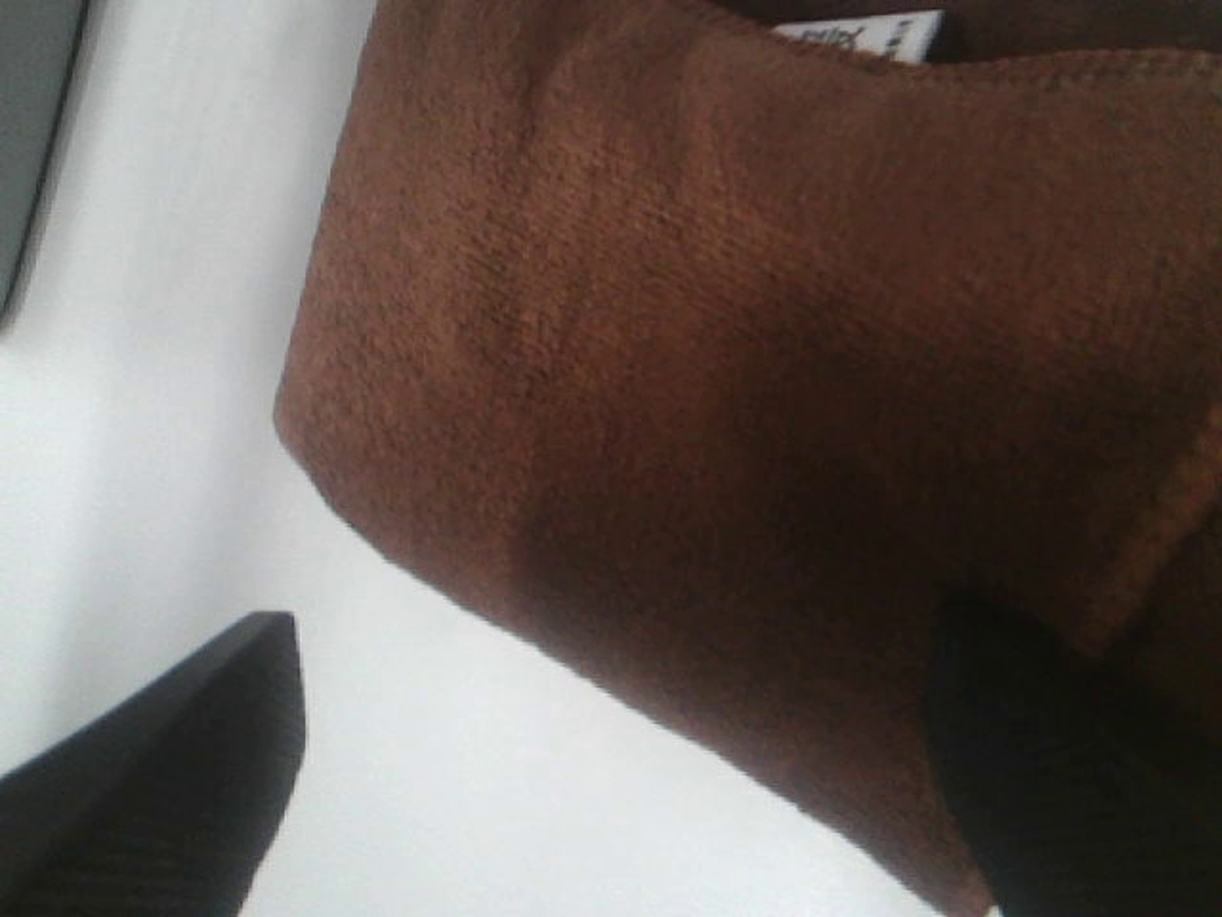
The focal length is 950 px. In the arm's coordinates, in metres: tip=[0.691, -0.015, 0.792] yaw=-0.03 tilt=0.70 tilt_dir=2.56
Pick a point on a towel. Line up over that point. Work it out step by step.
Towel: pixel (726, 383)
Spot straight below the gripper: (680, 646)
Offset right in the picture ≈ 0.008 m
Offset up in the picture ≈ 0.037 m
Picture right, in the arm's axes = (cos(yaw), sin(yaw)) = (cos(-0.03), sin(-0.03)) = (1.000, -0.030)
Picture up, in the arm's axes = (-sin(yaw), cos(yaw)) = (0.030, 1.000)
Move = offset right × picture right + offset up × picture up = 0.008 × (1.000, -0.030) + 0.037 × (0.030, 1.000) = (0.009, 0.037) m
New position = tip + move = (0.691, -0.015) + (0.009, 0.037) = (0.700, 0.022) m
Distance to move = √(0.009² + 0.037²) = 0.038 m
Lined up already (within 0.02 m)? 0.038 ≥ 0.02, so no
